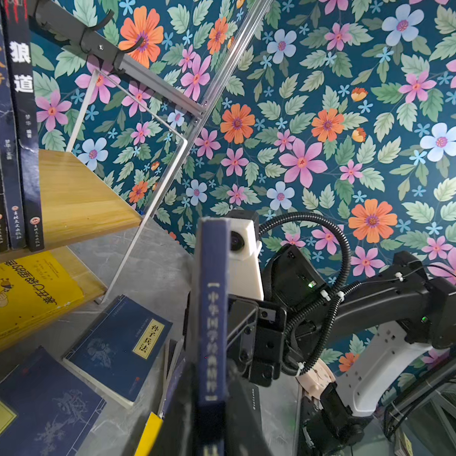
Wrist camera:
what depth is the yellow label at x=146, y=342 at The yellow label at x=146, y=342 sits about 50.1 cm away.
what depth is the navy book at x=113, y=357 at The navy book at x=113, y=357 sits about 44.7 cm away.
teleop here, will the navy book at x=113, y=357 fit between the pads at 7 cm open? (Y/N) N.
